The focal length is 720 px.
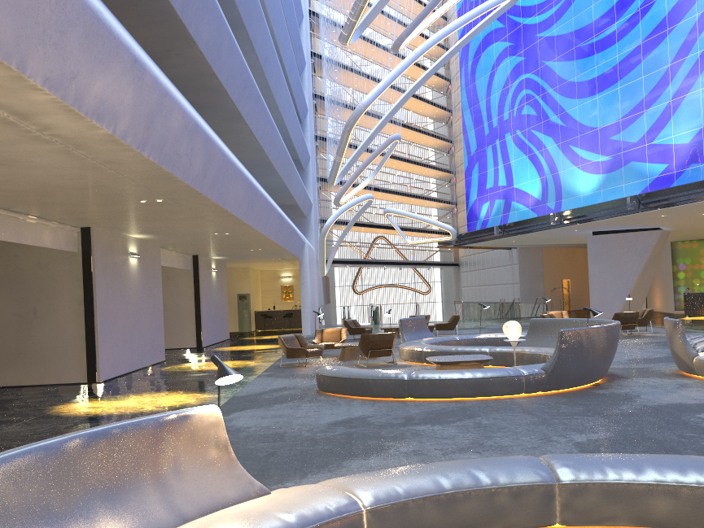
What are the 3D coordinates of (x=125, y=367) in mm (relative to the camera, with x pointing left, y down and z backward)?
(5521, 2525, -17541)

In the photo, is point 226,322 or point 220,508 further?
point 226,322

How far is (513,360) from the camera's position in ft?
47.9

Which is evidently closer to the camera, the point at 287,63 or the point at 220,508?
the point at 220,508

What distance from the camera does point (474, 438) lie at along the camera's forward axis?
794 cm

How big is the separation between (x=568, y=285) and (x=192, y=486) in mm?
46923

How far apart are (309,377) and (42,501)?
11.6 m

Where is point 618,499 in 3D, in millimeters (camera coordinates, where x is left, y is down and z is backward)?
(-1741, 1538, -4660)

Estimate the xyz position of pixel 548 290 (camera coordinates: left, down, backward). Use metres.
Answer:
(-12.65, 1.69, -46.43)

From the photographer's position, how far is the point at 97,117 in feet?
23.4

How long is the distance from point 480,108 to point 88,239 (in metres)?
28.3

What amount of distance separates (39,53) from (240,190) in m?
9.11

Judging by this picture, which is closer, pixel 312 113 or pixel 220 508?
pixel 220 508

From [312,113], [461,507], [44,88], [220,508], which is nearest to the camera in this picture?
[220,508]

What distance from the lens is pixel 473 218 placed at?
4100 cm

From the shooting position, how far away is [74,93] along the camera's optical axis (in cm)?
649

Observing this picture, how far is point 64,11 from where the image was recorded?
5814mm

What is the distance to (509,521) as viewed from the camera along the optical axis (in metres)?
4.69

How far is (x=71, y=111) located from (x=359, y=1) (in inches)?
500

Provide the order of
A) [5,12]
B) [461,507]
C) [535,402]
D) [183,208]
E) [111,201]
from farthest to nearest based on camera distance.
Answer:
[183,208] → [111,201] → [535,402] → [5,12] → [461,507]

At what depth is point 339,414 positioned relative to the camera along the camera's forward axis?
32.7ft

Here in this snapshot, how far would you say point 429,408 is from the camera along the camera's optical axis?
10.1m

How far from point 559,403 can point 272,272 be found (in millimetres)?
34387
